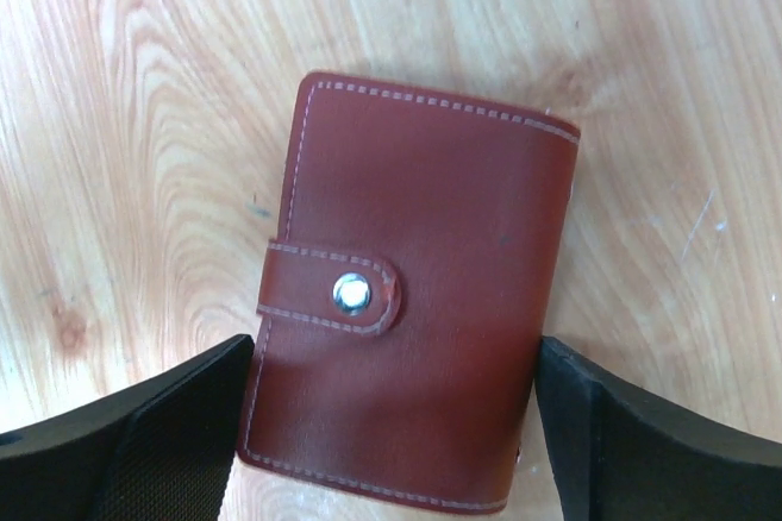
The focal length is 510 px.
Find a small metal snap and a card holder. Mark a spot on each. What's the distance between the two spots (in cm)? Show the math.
Small metal snap: at (350, 294), depth ≈ 12.4 cm
Card holder: at (410, 255), depth ≈ 12.5 cm
Offset across the image ≈ 1.7 cm
Depth offset = 12.5 − 12.4 = 0.1 cm
Distance = √(offset across the image² + depth offset²) = √(1.7² + 0.1²) = 1.7 cm
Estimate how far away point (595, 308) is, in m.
0.150
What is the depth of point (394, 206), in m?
0.125
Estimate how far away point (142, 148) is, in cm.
16.0
